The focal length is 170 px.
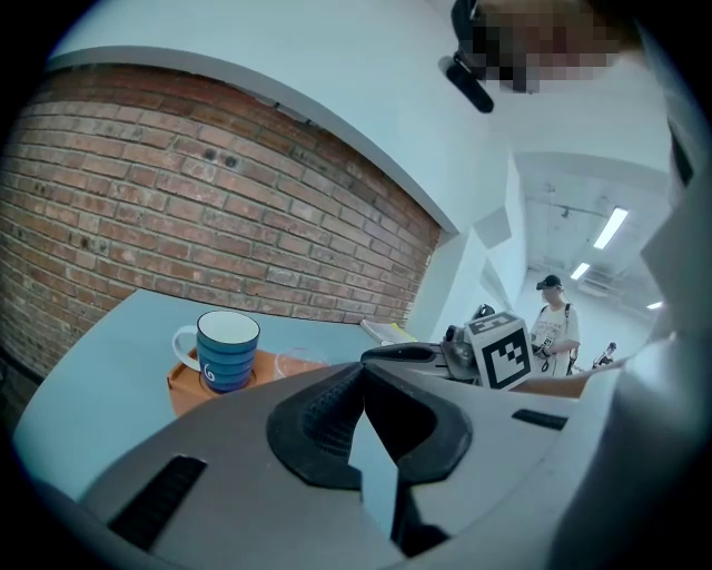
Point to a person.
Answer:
(553, 324)

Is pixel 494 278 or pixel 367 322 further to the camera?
pixel 494 278

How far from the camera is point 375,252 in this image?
734 millimetres

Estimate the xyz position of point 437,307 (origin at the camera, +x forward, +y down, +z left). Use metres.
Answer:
(0.893, 0.134, -0.441)

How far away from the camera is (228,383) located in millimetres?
149

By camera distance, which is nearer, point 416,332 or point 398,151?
point 398,151

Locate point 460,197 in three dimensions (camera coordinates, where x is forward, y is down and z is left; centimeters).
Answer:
(75.9, -45.8, -53.3)

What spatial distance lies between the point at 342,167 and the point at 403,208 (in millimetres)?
350

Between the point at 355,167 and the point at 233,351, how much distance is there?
67.2 cm

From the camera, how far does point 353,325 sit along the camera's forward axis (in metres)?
0.76

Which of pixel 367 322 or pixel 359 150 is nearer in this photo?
pixel 359 150

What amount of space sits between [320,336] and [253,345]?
0.40 m

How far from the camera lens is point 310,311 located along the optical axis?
25.30 inches

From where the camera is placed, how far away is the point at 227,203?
0.39 m

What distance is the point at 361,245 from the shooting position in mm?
684

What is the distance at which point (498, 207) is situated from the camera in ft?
2.30

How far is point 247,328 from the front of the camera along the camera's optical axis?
0.593 feet

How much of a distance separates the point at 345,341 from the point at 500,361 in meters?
0.52
